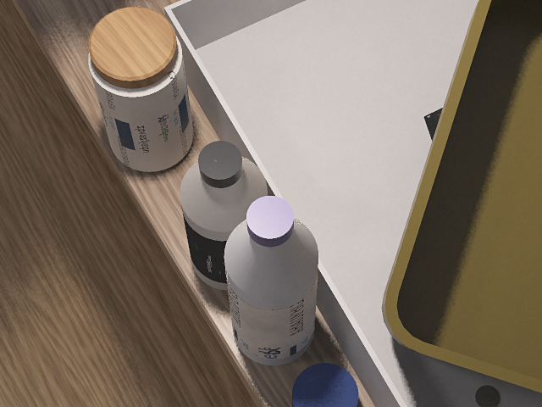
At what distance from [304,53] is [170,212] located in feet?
0.61

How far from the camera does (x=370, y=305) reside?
3.119 ft

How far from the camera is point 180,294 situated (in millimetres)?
1646

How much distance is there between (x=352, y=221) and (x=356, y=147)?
0.07m

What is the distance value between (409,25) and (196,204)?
312 millimetres

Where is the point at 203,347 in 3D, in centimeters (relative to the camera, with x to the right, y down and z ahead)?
(-8.9, 19.0, 161.3)

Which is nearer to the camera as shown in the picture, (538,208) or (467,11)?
(538,208)

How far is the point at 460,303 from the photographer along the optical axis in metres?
0.90

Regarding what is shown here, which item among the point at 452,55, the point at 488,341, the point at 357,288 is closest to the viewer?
the point at 488,341

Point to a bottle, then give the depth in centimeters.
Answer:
(217, 205), 84.8 centimeters

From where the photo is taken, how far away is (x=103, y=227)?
5.548ft

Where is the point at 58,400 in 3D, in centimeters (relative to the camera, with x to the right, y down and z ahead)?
(-27.6, 25.6, 158.4)

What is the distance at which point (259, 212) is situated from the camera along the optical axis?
769mm

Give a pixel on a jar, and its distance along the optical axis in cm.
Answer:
[141,88], 89.2 cm

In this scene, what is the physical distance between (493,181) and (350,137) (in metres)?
0.15

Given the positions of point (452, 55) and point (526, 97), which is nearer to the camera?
point (526, 97)

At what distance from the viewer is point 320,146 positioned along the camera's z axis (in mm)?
1013

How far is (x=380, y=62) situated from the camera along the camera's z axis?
1048mm

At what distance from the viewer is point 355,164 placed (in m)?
1.00
